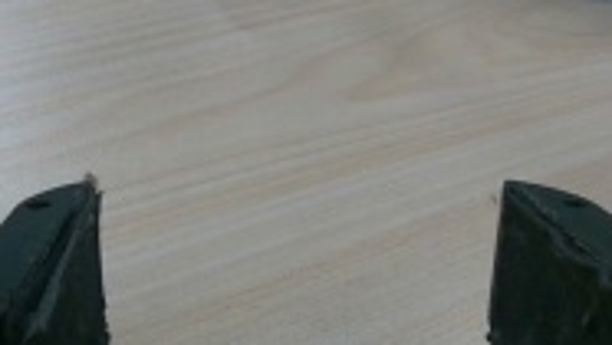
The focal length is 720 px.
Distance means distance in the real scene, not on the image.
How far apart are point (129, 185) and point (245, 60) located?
70mm

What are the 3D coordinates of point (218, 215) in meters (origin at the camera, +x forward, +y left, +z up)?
(0.174, 0.022, -0.010)

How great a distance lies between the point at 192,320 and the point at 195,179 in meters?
0.045

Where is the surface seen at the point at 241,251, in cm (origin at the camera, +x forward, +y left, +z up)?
(16.6, 1.5, -1.8)

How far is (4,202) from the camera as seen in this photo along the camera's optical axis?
16.8 centimetres

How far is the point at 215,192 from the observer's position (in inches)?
7.08

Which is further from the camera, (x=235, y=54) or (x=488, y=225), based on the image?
(x=235, y=54)

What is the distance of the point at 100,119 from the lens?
198 millimetres

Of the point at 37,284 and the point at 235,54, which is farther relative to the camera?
the point at 235,54

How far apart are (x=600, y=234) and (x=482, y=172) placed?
0.368ft

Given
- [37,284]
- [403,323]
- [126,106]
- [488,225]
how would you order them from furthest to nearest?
[126,106] → [488,225] → [403,323] → [37,284]

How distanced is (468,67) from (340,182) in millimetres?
78

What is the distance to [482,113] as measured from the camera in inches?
8.71

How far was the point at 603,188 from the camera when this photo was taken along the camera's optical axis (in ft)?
0.654

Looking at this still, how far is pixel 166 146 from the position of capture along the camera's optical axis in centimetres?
19.2

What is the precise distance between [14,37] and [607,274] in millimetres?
202

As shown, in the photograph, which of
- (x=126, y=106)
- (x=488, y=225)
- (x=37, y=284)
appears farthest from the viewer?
(x=126, y=106)

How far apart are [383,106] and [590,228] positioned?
132 millimetres

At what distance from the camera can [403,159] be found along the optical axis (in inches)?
7.83

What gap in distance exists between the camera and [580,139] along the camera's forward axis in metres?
0.216

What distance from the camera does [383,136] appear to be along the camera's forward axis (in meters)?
0.207

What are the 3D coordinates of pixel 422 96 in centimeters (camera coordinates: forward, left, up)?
(22.4, -3.5, 2.3)

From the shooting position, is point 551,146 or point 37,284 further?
point 551,146
